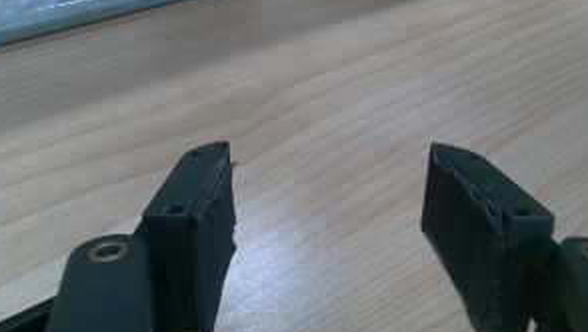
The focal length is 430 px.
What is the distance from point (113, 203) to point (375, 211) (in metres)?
0.097

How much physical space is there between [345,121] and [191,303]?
0.421ft

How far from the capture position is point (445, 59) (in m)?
0.229

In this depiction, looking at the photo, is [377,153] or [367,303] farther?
[377,153]

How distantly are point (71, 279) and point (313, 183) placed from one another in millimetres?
114

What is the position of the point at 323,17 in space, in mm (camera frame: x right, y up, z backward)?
(15, 78, -230)

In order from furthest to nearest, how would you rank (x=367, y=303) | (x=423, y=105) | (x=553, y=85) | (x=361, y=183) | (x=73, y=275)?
1. (x=553, y=85)
2. (x=423, y=105)
3. (x=361, y=183)
4. (x=367, y=303)
5. (x=73, y=275)

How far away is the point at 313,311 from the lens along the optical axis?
14.3 centimetres

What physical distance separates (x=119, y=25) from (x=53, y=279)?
0.120 m

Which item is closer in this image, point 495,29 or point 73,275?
point 73,275

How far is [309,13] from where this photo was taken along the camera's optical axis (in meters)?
0.230

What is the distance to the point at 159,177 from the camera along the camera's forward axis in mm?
161

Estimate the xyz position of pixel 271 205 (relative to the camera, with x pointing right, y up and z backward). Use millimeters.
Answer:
(-9, -15, -163)

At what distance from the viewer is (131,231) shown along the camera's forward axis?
148mm

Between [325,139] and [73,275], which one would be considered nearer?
[73,275]

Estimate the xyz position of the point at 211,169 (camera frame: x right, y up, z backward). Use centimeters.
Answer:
(-1.8, -0.1, -9.5)

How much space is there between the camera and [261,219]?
0.522 feet

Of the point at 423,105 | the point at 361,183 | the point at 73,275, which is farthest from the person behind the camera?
the point at 423,105

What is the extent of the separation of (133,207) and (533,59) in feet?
0.736

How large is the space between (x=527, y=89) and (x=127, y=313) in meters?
0.231

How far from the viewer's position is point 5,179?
15.0cm

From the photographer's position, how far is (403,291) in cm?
15.3

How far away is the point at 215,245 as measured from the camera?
3.54 inches
